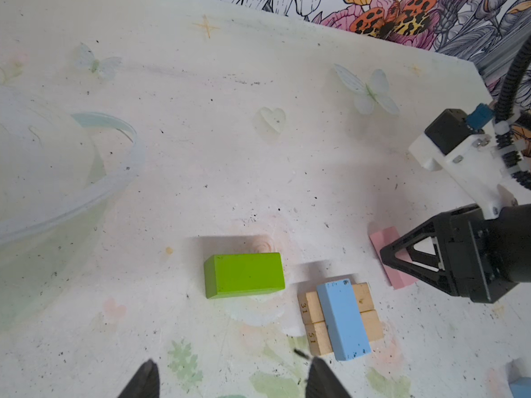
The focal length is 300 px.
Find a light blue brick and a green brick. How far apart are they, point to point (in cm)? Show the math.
Light blue brick: pixel (339, 305), depth ≈ 26.3 cm
Green brick: pixel (235, 274), depth ≈ 23.9 cm
Offset across the image ≈ 9.6 cm
Depth offset = 26.3 - 23.9 = 2.4 cm
Straight-line distance = √(offset across the image² + depth offset²) = √(9.6² + 2.4²) = 9.9 cm
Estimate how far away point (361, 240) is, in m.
0.337
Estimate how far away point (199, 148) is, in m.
0.304
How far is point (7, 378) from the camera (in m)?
0.191
